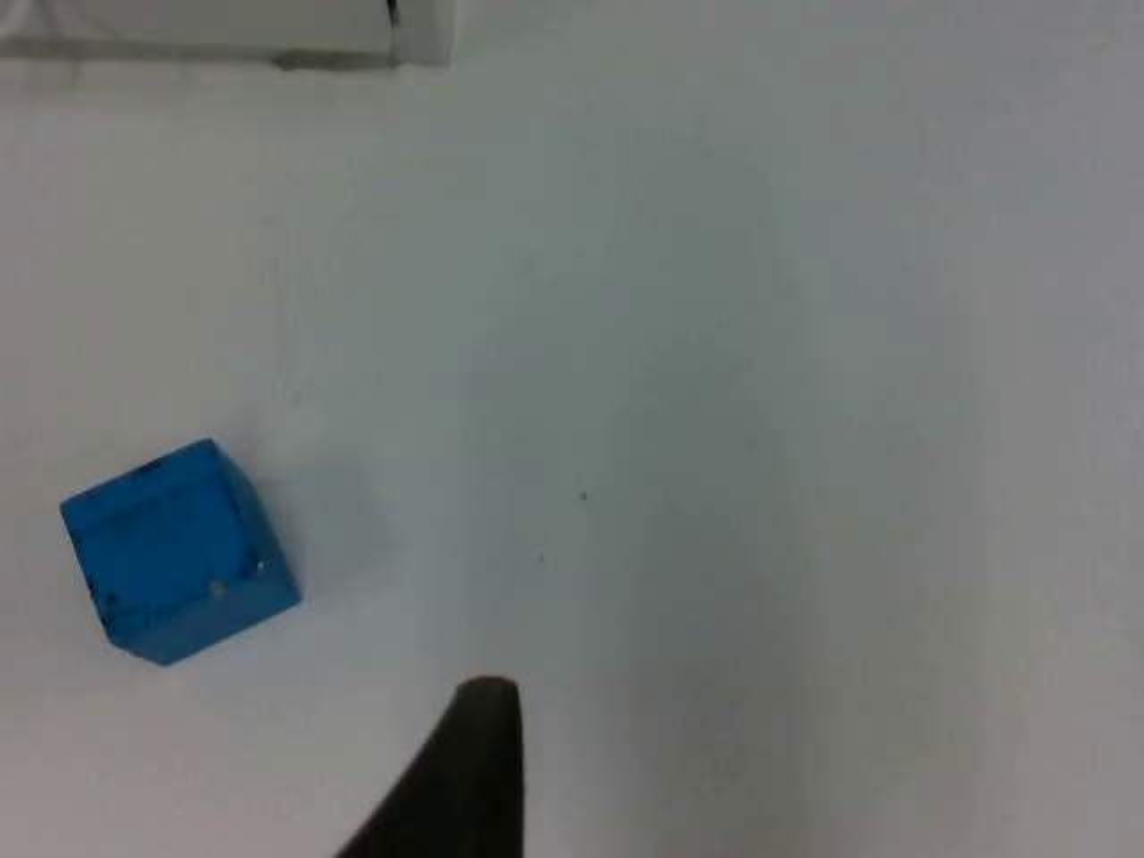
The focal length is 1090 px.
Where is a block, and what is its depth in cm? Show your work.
Position in the image: (176, 553)
Endpoints: (139, 467), (217, 642)
Apparent span = sqrt((217 - 139)^2 + (642 - 467)^2) = 192 px
Actual span: about 6.4 cm
Distance = focal length * actual span / apparent span = 1090 * 6.4 / 192 = 36.3 cm
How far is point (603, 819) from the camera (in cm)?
35.4
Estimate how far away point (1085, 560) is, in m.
0.381
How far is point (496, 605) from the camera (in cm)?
37.7
